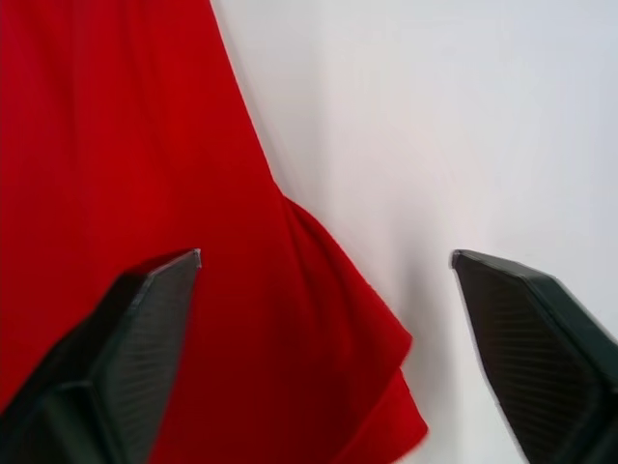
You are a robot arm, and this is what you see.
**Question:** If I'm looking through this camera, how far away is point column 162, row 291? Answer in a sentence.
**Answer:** Its depth is about 75 mm.

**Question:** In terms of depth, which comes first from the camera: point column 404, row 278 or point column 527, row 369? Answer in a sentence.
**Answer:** Point column 527, row 369 is nearer the lens.

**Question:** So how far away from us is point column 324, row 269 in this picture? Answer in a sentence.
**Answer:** Point column 324, row 269 sits about 120 mm away.

